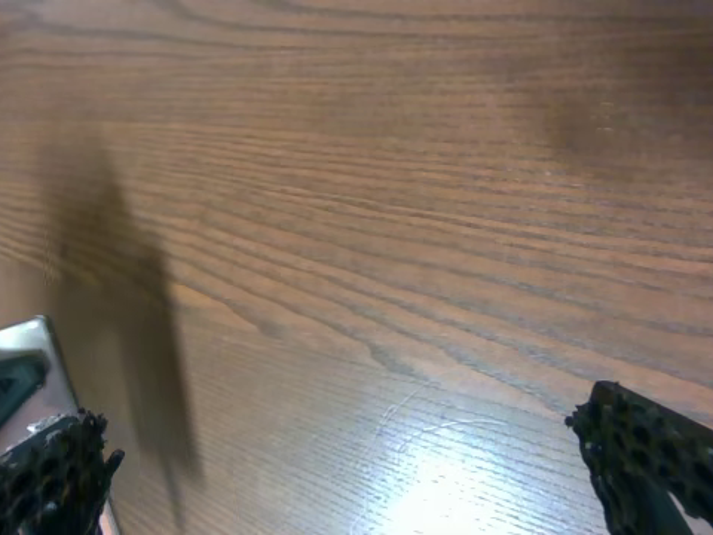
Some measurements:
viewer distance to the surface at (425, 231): 0.274 metres
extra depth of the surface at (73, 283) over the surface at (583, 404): 0.187 metres
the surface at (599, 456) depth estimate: 0.092 metres
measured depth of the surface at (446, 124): 0.271 metres
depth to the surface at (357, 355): 0.288 metres
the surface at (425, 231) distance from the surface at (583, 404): 0.115 metres
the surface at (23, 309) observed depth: 0.438 metres
